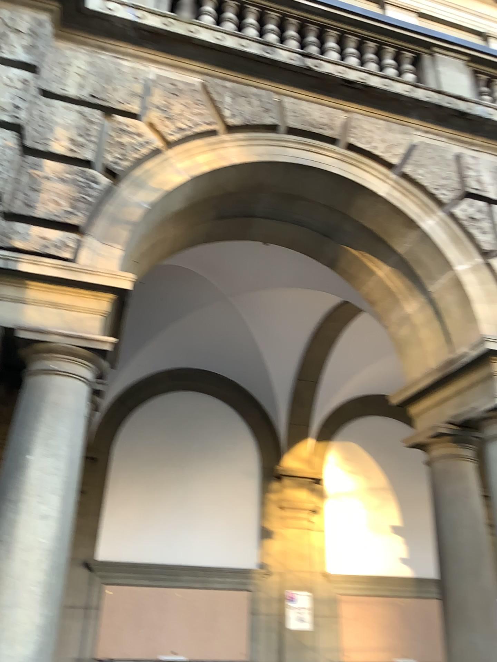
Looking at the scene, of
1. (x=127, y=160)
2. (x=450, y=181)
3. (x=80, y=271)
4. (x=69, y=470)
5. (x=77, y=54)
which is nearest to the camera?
(x=69, y=470)

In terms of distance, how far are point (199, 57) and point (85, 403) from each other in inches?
112

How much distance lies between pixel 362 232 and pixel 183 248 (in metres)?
1.53

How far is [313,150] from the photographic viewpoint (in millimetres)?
4234

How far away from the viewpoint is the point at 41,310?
307cm

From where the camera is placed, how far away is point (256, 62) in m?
4.38

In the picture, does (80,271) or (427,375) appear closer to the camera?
(80,271)

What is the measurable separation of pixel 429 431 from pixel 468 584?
1121 millimetres

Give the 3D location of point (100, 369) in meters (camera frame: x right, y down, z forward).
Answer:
(-0.84, 0.26, 3.16)

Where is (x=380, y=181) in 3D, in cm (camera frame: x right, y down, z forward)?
(104, -112, 429)

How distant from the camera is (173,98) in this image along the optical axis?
160 inches

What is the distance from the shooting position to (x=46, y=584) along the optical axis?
8.25ft

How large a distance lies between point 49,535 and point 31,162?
2.15 m

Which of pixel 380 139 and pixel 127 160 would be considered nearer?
pixel 127 160

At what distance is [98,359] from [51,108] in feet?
5.66

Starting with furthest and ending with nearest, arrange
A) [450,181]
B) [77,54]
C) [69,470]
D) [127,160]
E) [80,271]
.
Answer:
[450,181]
[77,54]
[127,160]
[80,271]
[69,470]

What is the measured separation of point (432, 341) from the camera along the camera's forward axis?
4.51m

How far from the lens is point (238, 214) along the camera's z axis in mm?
4660

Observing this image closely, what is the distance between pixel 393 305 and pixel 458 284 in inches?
31.5

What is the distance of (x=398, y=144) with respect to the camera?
4.38 meters

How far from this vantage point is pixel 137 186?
3.64 metres

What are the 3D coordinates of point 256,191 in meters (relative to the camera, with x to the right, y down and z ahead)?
(0.07, -1.06, 4.39)

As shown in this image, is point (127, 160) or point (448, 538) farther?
point (448, 538)
